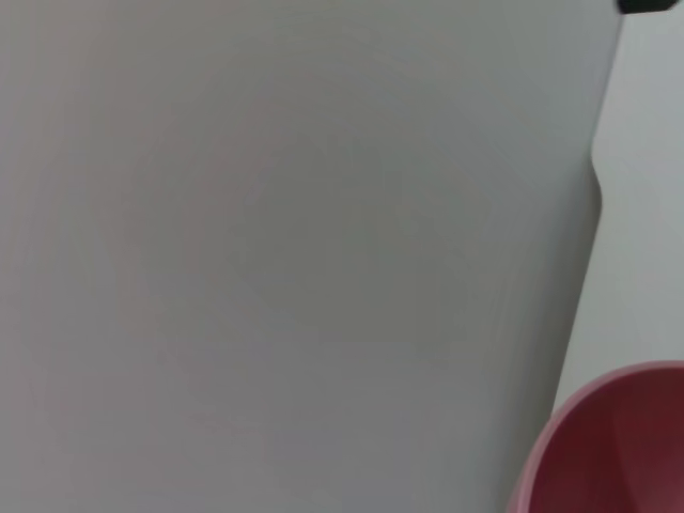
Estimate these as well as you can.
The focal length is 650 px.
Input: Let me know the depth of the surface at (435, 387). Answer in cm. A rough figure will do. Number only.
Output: 42
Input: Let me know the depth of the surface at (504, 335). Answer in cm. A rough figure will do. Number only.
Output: 45
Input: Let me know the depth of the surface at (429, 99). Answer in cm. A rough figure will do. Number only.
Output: 42
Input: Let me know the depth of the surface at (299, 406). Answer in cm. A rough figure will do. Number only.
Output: 37
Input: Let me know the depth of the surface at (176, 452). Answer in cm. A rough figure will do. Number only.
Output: 34
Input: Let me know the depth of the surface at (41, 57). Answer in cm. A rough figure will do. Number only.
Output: 32
